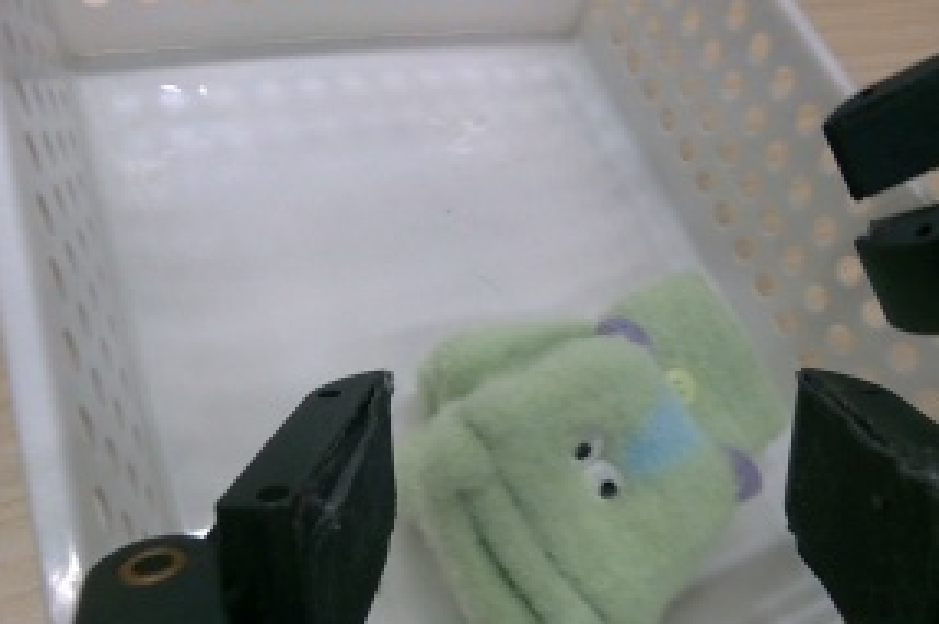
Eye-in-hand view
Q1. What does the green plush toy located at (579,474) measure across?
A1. ~76 mm

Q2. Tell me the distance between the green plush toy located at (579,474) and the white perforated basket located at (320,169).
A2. ~144 mm

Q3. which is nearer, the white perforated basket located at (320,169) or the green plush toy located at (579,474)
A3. the green plush toy

